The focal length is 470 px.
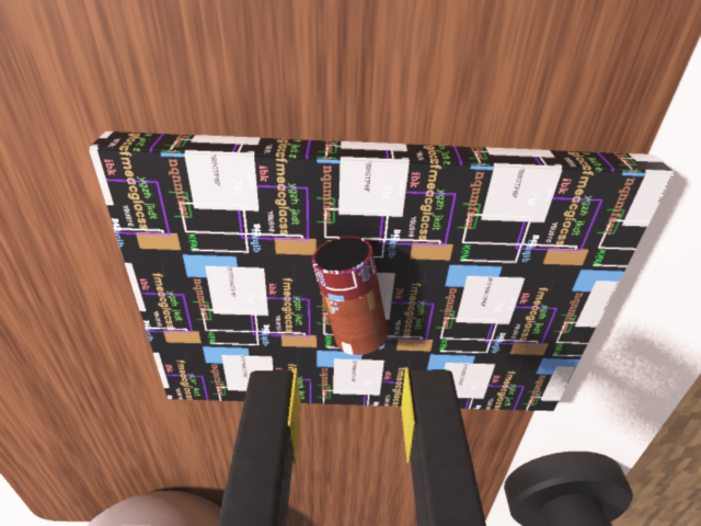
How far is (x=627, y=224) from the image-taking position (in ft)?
0.672

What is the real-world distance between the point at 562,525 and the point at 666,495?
2419 millimetres

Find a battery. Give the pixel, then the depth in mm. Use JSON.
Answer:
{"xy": [352, 294], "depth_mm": 196}

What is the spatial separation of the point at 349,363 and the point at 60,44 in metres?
0.195

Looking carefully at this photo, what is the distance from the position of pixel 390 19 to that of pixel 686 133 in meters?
0.134

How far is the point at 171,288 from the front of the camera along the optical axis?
229 mm

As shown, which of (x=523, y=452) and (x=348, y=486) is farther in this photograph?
(x=348, y=486)

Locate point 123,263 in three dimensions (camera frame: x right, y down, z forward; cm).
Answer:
(-11.7, 0.0, 24.1)

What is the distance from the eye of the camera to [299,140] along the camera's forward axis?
199 mm

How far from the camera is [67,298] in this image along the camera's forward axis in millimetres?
256

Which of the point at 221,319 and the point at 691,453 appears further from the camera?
the point at 691,453

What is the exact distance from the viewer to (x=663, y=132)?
0.198 m

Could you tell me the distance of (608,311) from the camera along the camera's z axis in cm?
26.0

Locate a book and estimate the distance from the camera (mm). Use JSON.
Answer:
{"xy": [438, 231], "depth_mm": 208}

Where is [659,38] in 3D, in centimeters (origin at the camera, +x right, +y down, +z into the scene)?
(11.5, -8.3, 17.5)

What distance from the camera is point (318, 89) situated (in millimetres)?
187

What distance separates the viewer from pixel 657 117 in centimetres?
19.3

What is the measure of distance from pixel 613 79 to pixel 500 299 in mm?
106

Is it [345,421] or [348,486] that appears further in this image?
[348,486]
